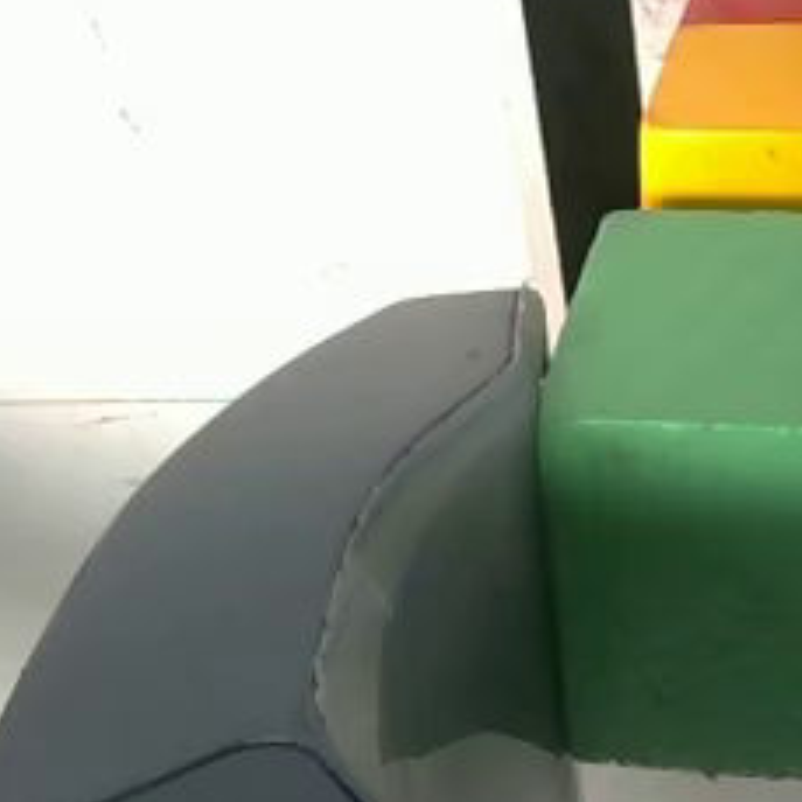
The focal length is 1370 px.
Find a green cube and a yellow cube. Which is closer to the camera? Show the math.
Green cube: at (716, 625), depth ≈ 11.3 cm
Yellow cube: at (779, 113), depth ≈ 15.2 cm
Compare the depths: 11.3 < 15.2
Closer to the camera: green cube
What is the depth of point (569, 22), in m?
0.225
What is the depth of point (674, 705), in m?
0.118
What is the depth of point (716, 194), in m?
0.151
